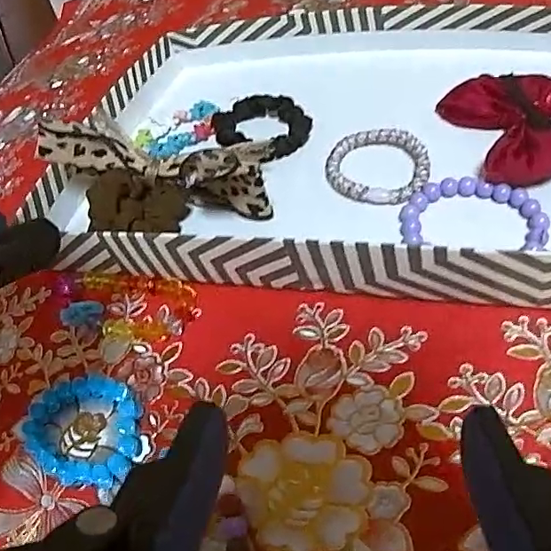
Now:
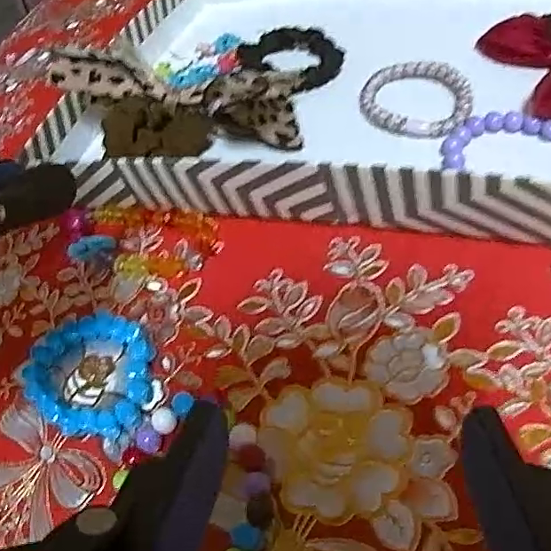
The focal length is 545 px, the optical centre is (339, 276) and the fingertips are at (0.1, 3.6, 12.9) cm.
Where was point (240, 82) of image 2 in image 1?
[213, 159]
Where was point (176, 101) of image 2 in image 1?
[155, 173]
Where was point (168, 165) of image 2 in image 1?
[149, 239]
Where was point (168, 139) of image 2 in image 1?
[149, 209]
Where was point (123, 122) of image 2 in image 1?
[107, 193]
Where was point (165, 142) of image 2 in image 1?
[146, 212]
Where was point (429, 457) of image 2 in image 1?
[387, 501]
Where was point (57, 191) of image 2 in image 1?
[44, 245]
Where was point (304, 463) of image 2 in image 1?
[276, 510]
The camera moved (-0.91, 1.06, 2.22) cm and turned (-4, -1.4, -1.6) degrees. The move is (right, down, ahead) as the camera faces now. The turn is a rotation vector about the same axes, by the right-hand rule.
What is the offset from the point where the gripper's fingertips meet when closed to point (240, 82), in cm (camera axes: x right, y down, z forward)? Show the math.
In image 1: (213, 159)
Lens distortion: too large to triangulate
Estimated depth ≈ 24.7 cm
Right of the camera ≈ -4.7 cm
Down from the camera ≈ -9.3 cm
Offset = (right, down, depth) − fingertips = (-4.7, -9.3, 24.7) − (0.1, 3.6, 12.9) = (-4.8, -12.9, 11.8) cm
Between the fingers? no
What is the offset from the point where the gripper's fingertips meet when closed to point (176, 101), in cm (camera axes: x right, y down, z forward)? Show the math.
In image 1: (155, 173)
Lens distortion: too large to triangulate
Estimated depth ≈ 25.9 cm
Right of the camera ≈ -8.3 cm
Down from the camera ≈ -8.9 cm
Offset = (right, down, depth) − fingertips = (-8.3, -8.9, 25.9) − (0.1, 3.6, 12.9) = (-8.4, -12.5, 13.0) cm
Between the fingers? no
